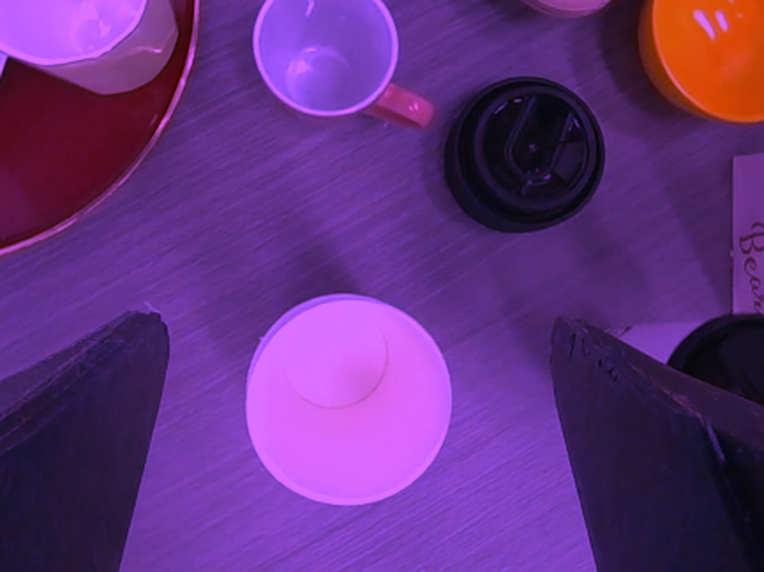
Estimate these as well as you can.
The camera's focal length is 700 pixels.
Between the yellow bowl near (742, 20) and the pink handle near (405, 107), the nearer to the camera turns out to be the pink handle.
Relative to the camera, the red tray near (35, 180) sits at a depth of 39.4 cm.
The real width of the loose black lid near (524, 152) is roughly 9.3 cm.
